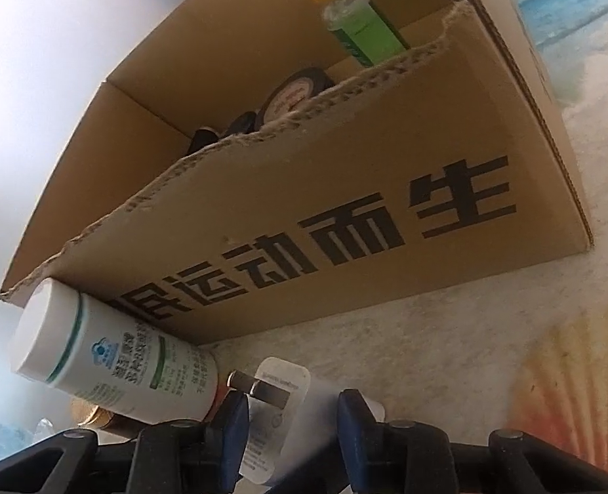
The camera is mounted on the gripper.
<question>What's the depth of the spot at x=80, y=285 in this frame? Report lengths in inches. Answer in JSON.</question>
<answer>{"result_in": 8.9}</answer>
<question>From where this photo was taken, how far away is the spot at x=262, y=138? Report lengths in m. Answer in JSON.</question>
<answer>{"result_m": 0.126}</answer>
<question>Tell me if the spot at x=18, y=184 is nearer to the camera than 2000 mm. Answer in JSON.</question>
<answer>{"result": true}</answer>
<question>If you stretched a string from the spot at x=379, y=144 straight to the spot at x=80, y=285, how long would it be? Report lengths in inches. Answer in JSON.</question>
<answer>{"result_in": 6.7}</answer>
